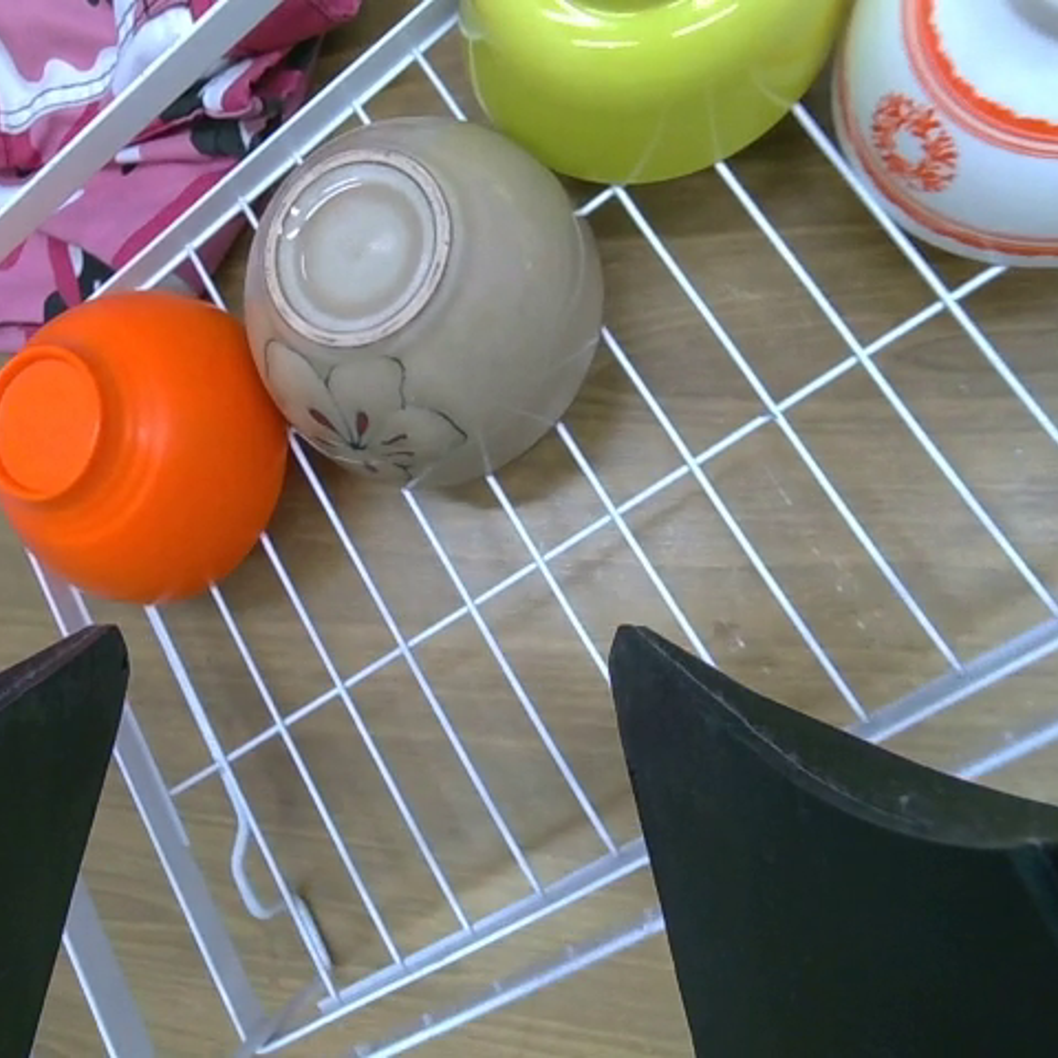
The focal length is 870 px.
[request] the move from the orange bowl at x=122, y=452 to the lime-green bowl at x=651, y=78 in camera left/right, up/down, forward/back?
[reply] 14.9 cm to the right, 9.4 cm up and 3.7 cm back.
[request] Which way along the image's horizontal axis does the tan bowl at x=419, y=298 need to go to meet the lime-green bowl at x=651, y=78? Reply with left or right.
[reply] Right.
[request] Looking at the gripper camera image, is the tan bowl at x=419, y=298 wider than 20 cm?
[reply] No.
[request] On the screen, to get to the lime-green bowl at x=651, y=78, which vertical direction does the tan bowl at x=419, y=298 need to take?
[reply] Up.
